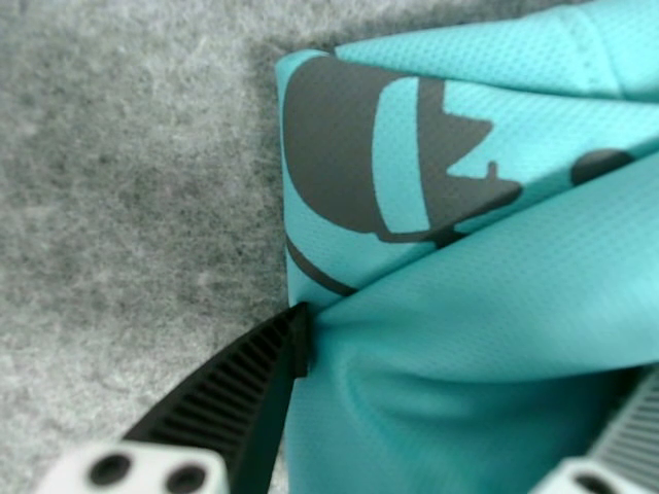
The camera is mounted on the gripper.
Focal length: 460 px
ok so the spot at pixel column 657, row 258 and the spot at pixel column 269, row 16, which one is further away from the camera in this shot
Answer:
spot at pixel column 269, row 16
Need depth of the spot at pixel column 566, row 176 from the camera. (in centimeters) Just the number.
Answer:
8.5
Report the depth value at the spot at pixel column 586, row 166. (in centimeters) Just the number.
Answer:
8.4
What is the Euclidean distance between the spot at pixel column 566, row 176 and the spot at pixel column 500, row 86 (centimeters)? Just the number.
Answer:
2.0
